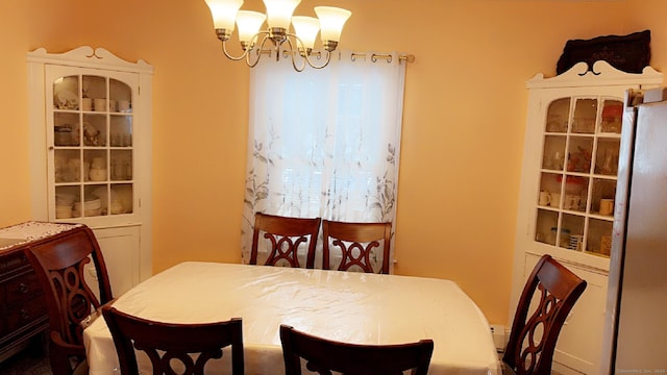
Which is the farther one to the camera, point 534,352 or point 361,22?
point 361,22

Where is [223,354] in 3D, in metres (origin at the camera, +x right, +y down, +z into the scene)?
(-0.38, 0.58, 1.59)

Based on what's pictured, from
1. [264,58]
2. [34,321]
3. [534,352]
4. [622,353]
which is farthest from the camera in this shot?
[264,58]

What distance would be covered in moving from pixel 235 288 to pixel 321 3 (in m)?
2.02

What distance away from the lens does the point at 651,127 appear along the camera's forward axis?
116 cm

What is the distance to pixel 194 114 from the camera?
325 centimetres

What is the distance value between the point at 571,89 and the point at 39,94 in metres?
3.32

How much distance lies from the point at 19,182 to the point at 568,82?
3485 mm

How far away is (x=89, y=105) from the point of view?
3070mm

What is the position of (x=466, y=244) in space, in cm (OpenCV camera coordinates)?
(94, 40, 322)

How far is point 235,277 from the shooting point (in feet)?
7.51

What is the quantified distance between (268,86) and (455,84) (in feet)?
4.21

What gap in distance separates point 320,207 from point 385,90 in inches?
36.1

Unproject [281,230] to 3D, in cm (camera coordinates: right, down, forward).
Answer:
(-31, 26, 272)

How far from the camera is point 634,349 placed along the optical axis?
118cm

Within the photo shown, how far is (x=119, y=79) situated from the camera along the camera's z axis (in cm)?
310

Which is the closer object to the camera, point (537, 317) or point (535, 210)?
point (537, 317)

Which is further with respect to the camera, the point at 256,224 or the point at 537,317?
the point at 256,224

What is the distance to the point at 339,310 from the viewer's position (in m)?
1.94

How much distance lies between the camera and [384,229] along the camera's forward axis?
2.67 m

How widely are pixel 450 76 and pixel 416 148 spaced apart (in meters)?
0.54

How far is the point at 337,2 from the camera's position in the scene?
312 centimetres

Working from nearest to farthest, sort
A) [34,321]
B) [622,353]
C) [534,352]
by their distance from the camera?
[622,353] → [534,352] → [34,321]
